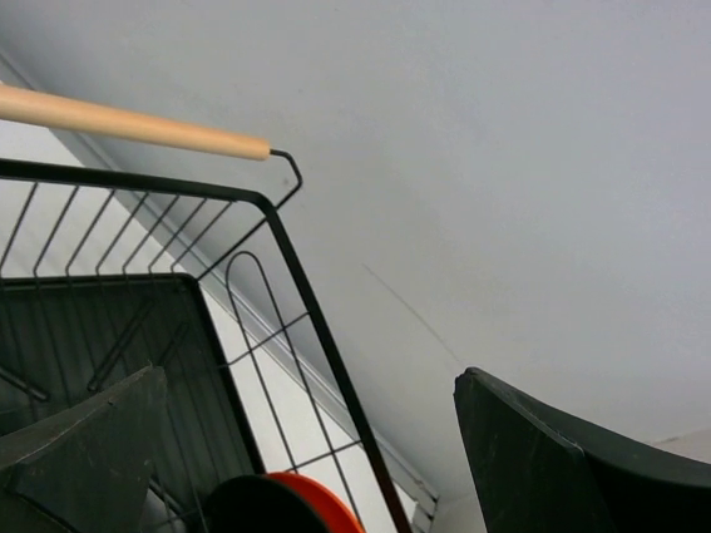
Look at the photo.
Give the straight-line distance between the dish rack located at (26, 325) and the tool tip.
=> 36.4 centimeters.
